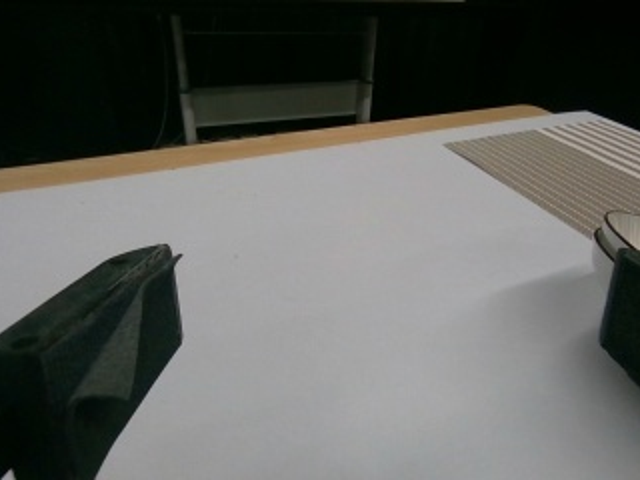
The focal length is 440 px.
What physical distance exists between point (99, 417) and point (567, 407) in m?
0.225

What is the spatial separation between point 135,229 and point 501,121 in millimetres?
475

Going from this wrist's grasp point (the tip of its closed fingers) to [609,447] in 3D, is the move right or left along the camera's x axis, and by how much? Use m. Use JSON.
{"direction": "right", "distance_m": 0.120}

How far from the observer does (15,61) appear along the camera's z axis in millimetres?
1382

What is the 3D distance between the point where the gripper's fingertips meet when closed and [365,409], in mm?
124

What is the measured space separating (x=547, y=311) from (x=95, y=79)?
4.980 feet

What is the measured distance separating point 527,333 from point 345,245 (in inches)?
5.46

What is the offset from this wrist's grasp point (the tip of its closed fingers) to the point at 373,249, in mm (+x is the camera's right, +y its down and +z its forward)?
(23, -1, 210)

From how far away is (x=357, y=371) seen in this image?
9.06 inches

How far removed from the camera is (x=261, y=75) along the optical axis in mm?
1698

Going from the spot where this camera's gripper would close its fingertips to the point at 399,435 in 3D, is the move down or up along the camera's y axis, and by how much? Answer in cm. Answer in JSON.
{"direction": "down", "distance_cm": 8.3}

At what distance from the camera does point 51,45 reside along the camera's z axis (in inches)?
53.29

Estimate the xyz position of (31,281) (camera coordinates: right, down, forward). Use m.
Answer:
(-0.181, 0.026, 0.283)

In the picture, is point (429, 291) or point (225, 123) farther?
point (225, 123)

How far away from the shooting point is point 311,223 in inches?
13.76

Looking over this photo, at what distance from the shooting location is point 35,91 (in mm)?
1425

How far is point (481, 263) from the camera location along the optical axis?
1.027ft

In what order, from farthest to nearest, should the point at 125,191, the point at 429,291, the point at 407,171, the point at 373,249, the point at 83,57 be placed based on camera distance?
the point at 83,57
the point at 407,171
the point at 125,191
the point at 373,249
the point at 429,291

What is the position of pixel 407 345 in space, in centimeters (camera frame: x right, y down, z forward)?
(5.0, 6.0, 24.6)

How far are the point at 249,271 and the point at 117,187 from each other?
17.2 cm

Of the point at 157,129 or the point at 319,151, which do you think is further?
the point at 157,129

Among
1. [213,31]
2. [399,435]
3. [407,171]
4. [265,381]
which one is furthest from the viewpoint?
[213,31]

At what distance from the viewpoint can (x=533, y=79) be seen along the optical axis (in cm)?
118.5

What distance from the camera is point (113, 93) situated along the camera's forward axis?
1.464 meters

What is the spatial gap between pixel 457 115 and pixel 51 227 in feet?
1.692

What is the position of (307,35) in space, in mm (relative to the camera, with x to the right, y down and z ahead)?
(-47, -793, 1683)

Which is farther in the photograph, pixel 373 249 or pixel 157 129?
pixel 157 129
